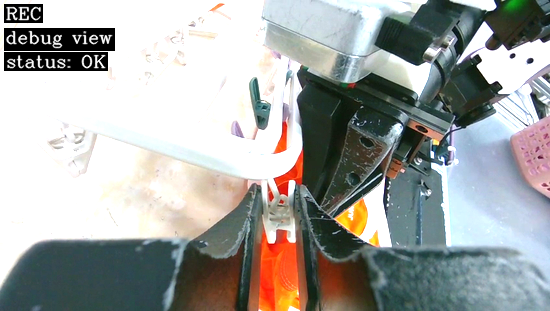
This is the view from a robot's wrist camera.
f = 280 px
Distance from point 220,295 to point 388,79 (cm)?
11.5cm.

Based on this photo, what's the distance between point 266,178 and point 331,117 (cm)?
4.3cm.

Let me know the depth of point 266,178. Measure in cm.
13.1cm.

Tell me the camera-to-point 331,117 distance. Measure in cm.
13.6cm.

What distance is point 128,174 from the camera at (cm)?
25.7cm.

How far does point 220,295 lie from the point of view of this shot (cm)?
5.5cm.

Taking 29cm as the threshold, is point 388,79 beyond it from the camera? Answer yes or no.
No.

